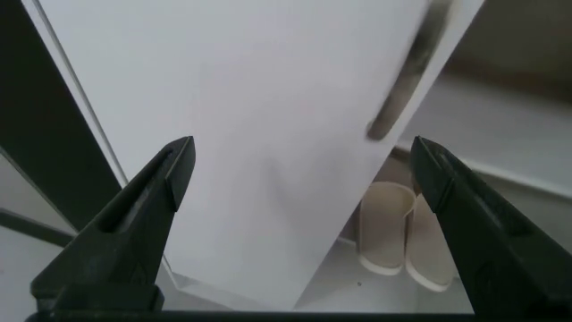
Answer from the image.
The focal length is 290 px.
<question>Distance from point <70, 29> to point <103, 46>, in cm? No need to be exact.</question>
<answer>3 centimeters.</answer>
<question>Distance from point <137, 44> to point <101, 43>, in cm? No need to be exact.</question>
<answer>4 centimeters.</answer>
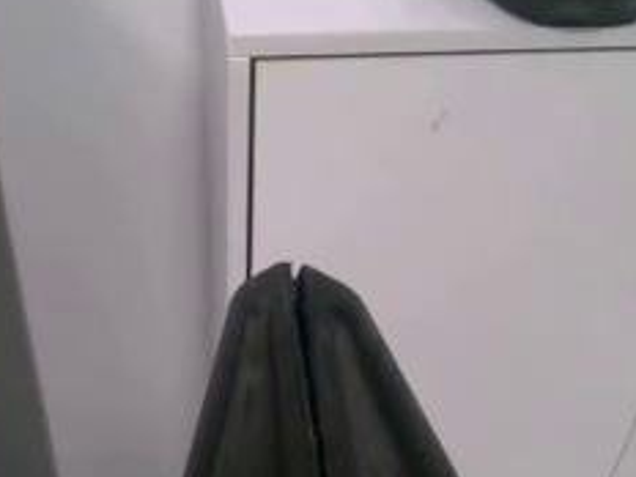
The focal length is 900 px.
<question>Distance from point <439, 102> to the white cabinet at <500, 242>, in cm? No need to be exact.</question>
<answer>9 centimeters.</answer>
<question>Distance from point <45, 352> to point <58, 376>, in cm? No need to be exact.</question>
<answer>3 centimeters.</answer>
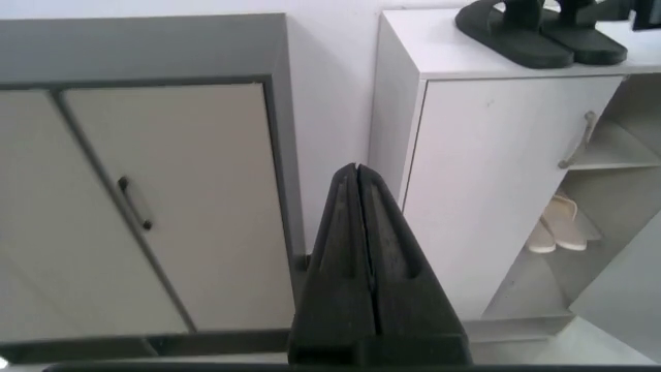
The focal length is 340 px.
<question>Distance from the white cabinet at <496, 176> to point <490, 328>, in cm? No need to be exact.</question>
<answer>55 centimeters.</answer>
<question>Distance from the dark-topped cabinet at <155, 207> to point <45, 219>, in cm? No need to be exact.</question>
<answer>17 centimeters.</answer>
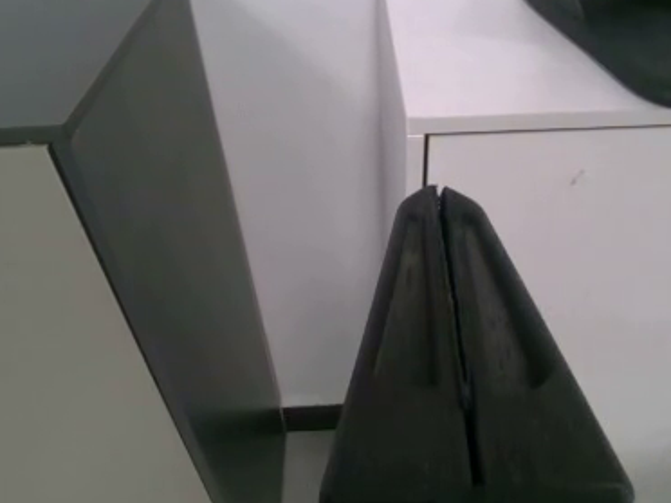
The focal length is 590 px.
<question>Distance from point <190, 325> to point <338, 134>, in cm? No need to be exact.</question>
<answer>25 centimeters.</answer>
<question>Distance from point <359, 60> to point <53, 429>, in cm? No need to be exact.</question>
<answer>43 centimeters.</answer>
